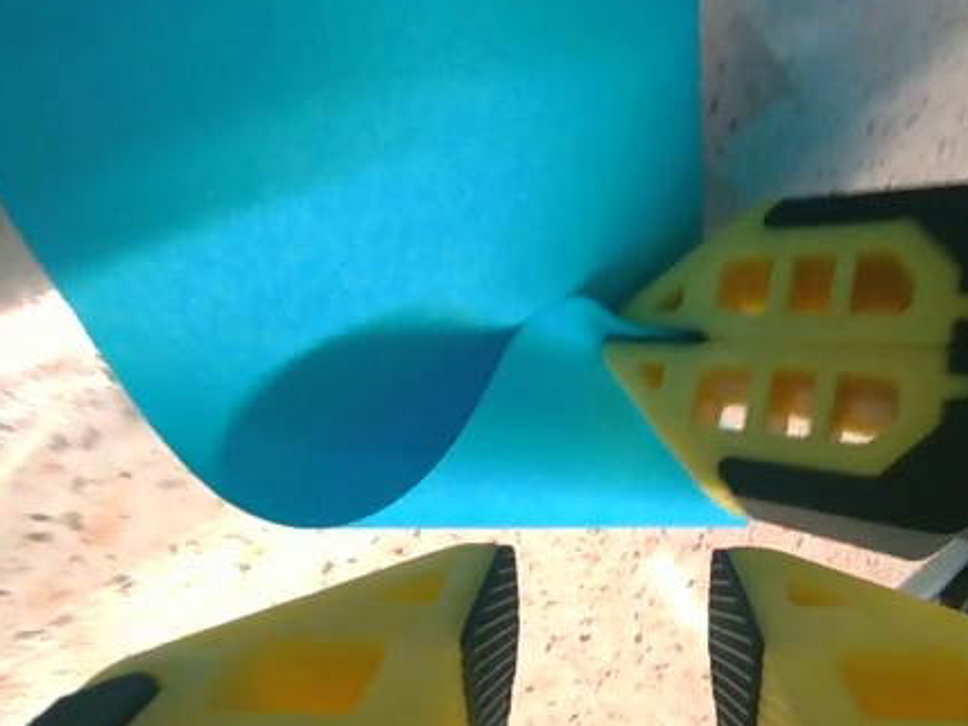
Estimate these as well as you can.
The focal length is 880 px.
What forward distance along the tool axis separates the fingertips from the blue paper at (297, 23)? 0.040 metres
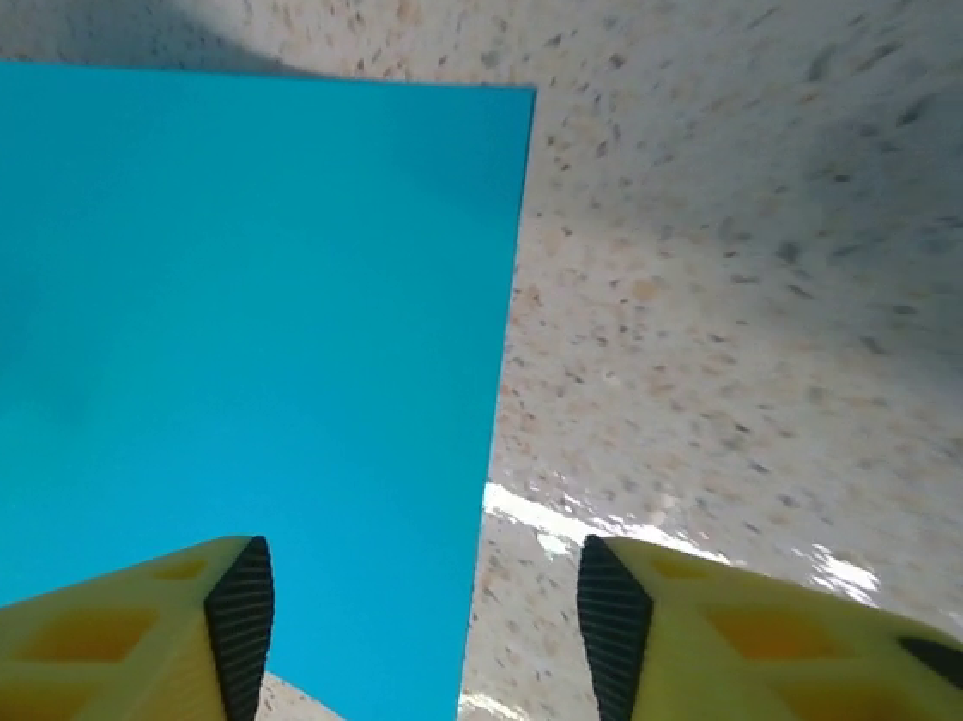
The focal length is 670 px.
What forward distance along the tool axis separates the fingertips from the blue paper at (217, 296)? 0.097 metres
